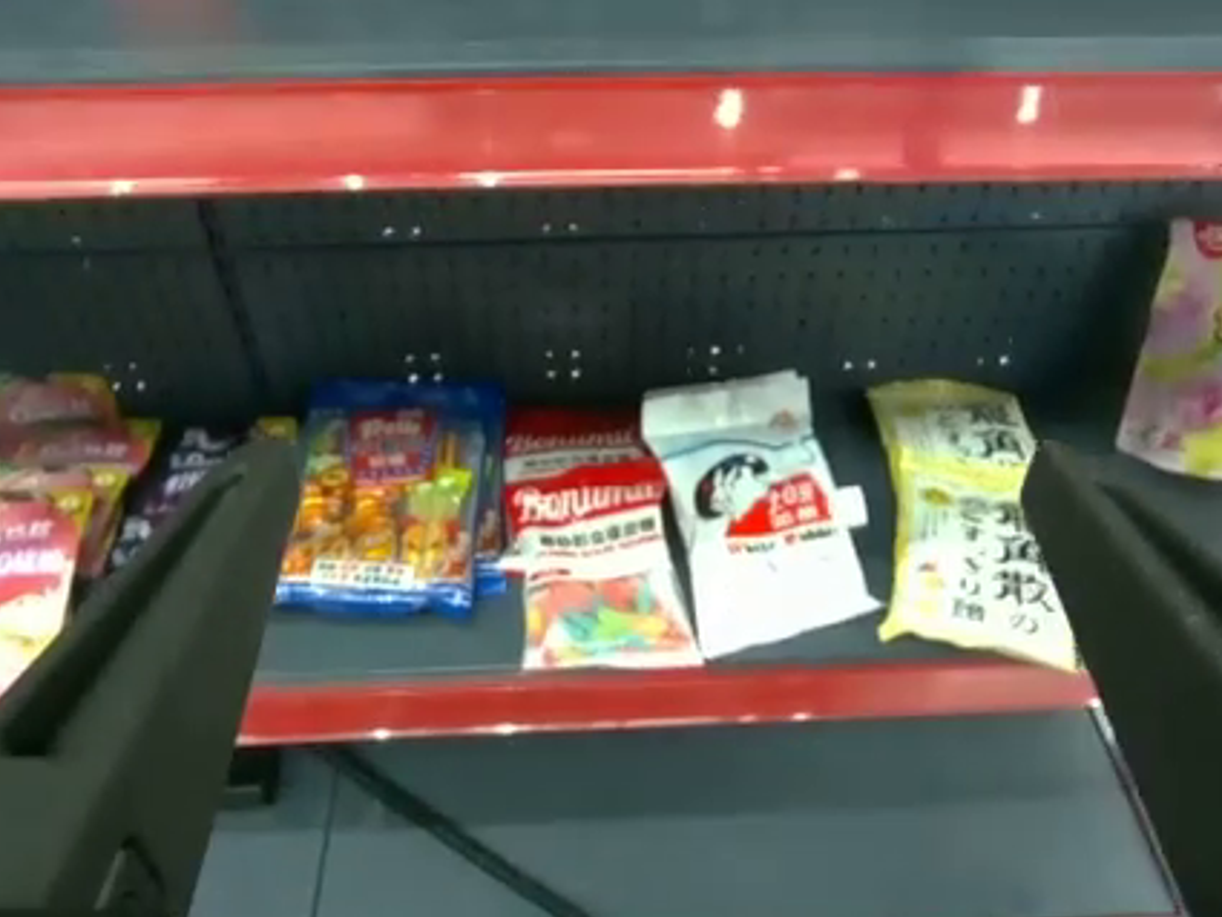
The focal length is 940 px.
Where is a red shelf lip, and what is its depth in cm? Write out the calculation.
Position in the image: (723, 127)
Edges: (692, 75), (694, 182)
Size in pixels = √((694 - 692)² + (182 - 75)²) = 107 px
Physical size ≈ 3.9 cm
Depth = focal length × physical size / size in pixels = 940 × 3.9 / 107 = 34.3 cm
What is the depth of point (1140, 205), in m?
0.740
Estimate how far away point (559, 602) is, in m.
0.677
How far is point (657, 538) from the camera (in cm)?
68.8
